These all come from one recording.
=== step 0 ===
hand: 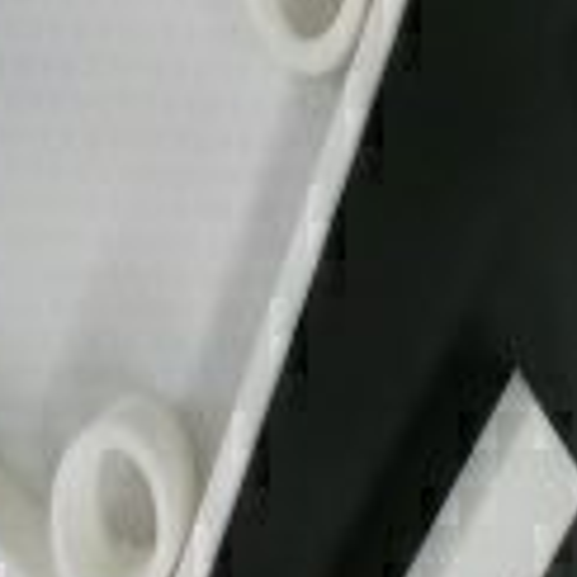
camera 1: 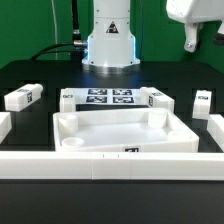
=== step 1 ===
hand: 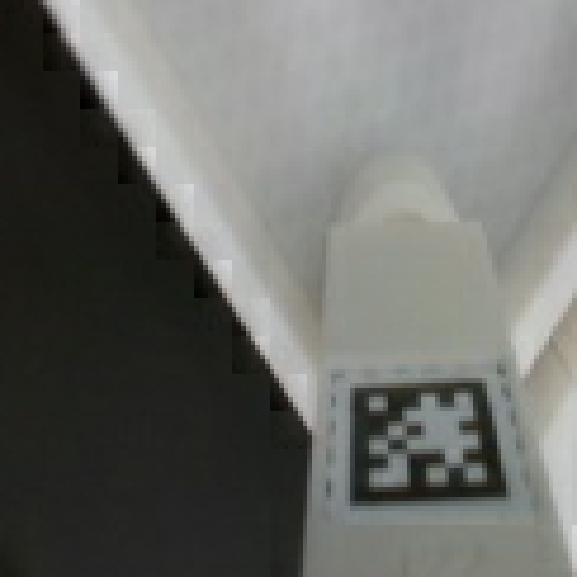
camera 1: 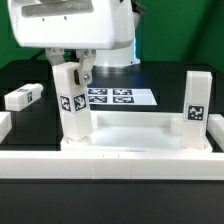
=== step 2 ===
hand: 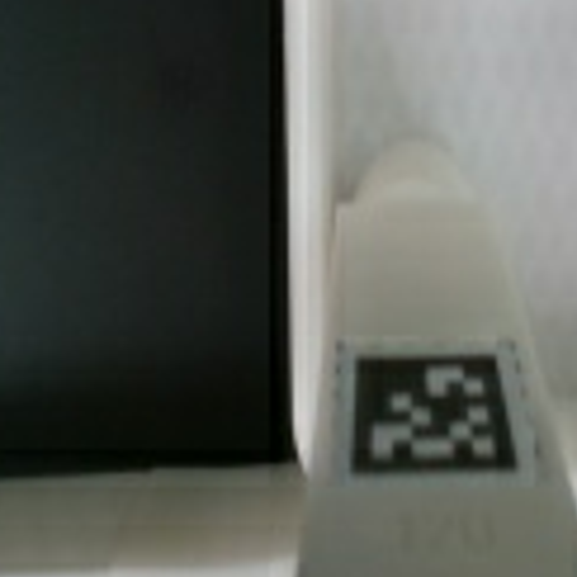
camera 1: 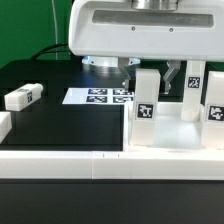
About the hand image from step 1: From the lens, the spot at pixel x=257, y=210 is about 188mm away.
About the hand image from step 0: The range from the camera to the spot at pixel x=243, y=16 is 226mm.
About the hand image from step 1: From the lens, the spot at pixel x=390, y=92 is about 182mm away.
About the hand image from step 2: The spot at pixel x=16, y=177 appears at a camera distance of 192mm.
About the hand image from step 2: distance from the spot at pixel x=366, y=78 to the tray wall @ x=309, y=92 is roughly 15mm
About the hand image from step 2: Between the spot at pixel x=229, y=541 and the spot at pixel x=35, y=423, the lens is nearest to the spot at pixel x=229, y=541.
